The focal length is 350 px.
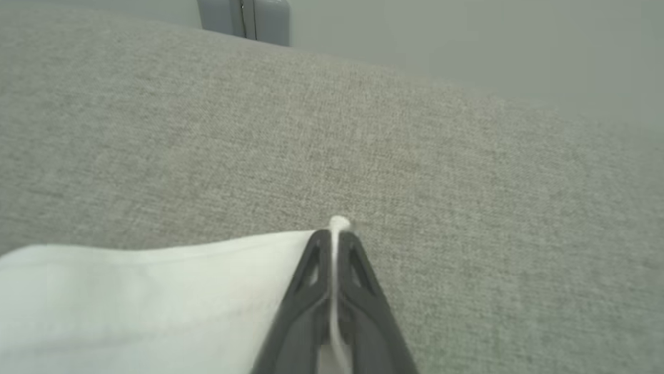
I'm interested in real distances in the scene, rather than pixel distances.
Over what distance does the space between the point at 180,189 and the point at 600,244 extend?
15.1cm

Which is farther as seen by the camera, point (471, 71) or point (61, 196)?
point (471, 71)

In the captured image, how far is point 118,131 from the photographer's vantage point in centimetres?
13.0

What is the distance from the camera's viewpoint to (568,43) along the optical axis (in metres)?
0.407

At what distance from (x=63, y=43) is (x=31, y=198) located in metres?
0.089

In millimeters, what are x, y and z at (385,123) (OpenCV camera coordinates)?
(23, -27, 154)

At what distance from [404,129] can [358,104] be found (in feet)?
0.077

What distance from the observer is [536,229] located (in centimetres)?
12.8

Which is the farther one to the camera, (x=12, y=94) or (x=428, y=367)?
(x=12, y=94)

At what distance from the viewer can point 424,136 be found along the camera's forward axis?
15.2 cm

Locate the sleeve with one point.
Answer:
[78,349]

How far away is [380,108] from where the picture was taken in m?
0.160

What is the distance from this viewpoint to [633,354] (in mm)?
105

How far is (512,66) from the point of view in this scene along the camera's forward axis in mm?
440

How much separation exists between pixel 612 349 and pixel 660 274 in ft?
0.135

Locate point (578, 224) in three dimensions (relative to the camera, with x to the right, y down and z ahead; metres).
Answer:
(0.092, 0.014, 0.133)

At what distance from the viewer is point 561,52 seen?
16.44 inches
